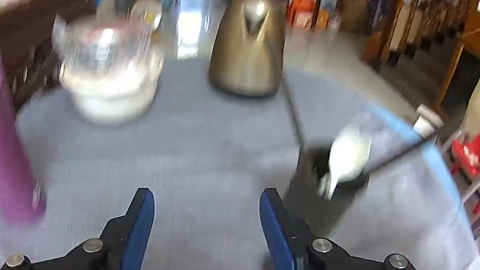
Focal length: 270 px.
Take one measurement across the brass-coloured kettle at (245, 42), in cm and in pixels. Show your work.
Actual size ~ 13.2 cm
Endpoints: (216, 37), (283, 49)
Size in pixels = sqrt((283 - 216)**2 + (49 - 37)**2) = 68 px
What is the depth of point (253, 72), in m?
0.49
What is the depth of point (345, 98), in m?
0.59
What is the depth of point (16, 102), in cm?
44.5
